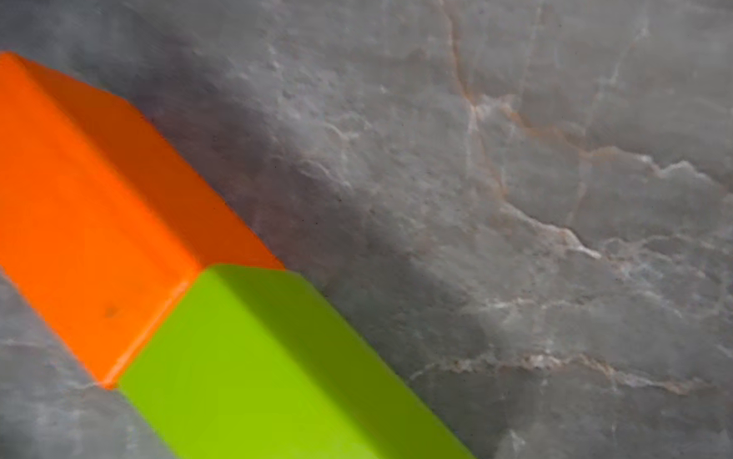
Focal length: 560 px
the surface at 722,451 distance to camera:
9.7 centimeters
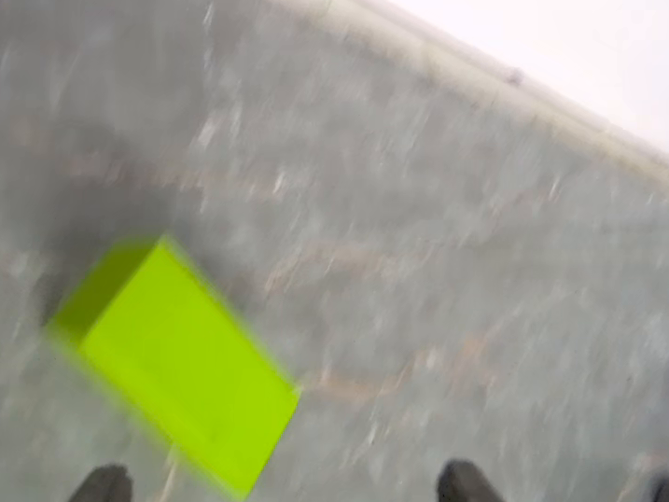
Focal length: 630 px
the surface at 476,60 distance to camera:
33.2 centimeters
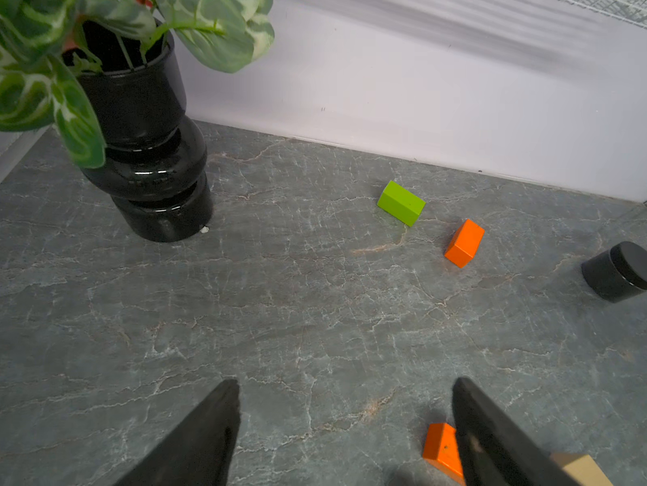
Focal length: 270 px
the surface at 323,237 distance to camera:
36.0 centimeters
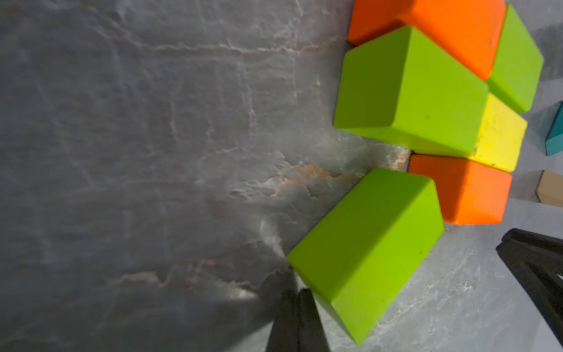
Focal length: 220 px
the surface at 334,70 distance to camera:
9.0 centimeters
